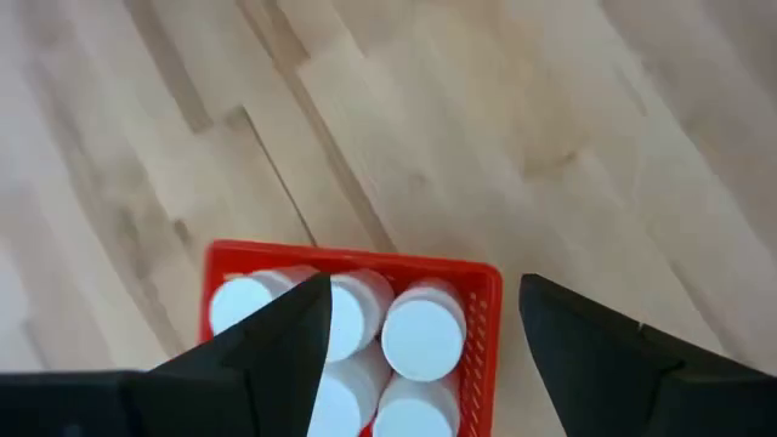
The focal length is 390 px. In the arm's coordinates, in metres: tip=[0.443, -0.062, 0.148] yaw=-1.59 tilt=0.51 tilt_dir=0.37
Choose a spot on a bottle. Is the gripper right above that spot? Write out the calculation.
Bottle: pixel (425, 327)
Where the gripper would land: (450, 282)
Offset right in the picture ≈ -0.010 m
Offset up in the picture ≈ -0.019 m
Picture right, in the arm's axes = (cos(yaw), sin(yaw)) = (cos(-1.59), sin(-1.59)) = (-0.019, -1.000)
Picture up, in the arm's axes = (-sin(yaw), cos(yaw)) = (1.000, -0.019)
Move = offset right × picture right + offset up × picture up = -0.010 × (-0.019, -1.000) + (-0.019) × (1.000, -0.019) = (-0.019, 0.010) m
New position = tip + move = (0.443, -0.062) + (-0.019, 0.010) = (0.424, -0.052) m
Distance to move = √((-0.019)² + 0.010²) = 0.021 m
Lined up (within 0.02 m)? 0.021 ≥ 0.02, so no
